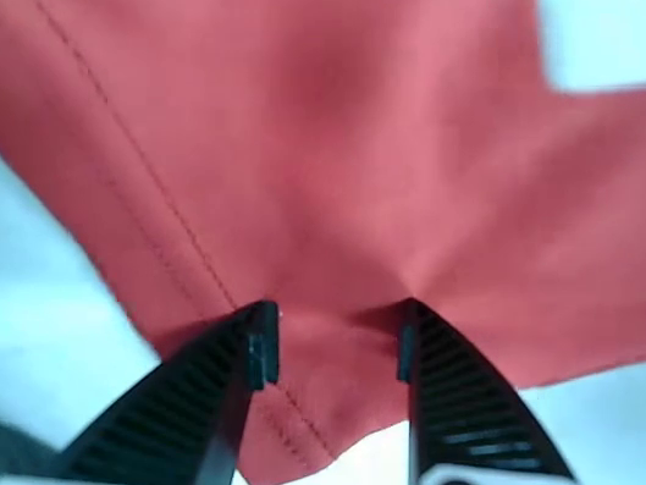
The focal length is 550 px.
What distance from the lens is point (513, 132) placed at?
0.12 metres

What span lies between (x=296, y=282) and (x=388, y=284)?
22 mm

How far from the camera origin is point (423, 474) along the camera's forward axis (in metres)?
0.08

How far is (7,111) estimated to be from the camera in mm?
95

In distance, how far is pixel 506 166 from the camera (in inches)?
4.82

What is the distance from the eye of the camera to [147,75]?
4.00 inches

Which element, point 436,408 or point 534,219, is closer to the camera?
point 436,408

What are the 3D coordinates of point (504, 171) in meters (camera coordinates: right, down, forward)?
(0.040, -0.016, 0.123)

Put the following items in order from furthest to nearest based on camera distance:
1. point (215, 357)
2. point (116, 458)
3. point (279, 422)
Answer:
point (279, 422) > point (215, 357) > point (116, 458)

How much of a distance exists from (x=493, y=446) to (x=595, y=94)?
75 millimetres

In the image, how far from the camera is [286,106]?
0.11 meters

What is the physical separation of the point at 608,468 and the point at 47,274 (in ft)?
0.59

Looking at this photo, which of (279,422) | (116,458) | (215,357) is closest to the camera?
(116,458)

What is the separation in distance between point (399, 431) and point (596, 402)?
2.27 inches

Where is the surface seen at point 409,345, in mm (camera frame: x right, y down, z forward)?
(18, 22, 119)

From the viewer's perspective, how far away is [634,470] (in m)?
0.19

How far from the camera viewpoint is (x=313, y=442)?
0.15m

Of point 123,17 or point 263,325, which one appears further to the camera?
point 263,325

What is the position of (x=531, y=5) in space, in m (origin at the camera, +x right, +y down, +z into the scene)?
(0.040, -0.046, 0.108)

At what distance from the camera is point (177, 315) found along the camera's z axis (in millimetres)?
124

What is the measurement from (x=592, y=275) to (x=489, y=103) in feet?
0.17

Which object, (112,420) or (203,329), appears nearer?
(112,420)
